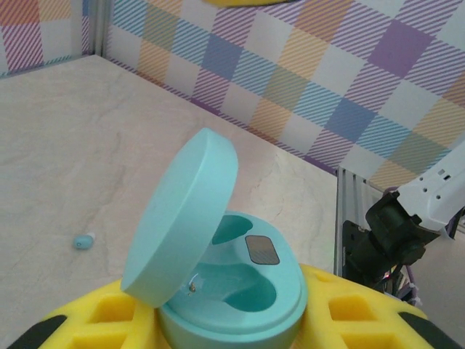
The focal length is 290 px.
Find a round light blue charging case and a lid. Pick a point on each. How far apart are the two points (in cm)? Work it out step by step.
Round light blue charging case: at (219, 272), depth ≈ 7.2 cm
Lid: at (184, 211), depth ≈ 5.1 cm
Difference across the image ≈ 1.9 cm
Depth difference = 7.2 − 5.1 = 2.1 cm
Total distance = √(difference across the image² + depth difference²) = √(1.9² + 2.1²) = 2.8 cm
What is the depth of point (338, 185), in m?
0.68
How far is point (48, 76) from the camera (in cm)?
60.2
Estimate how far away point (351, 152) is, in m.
0.72
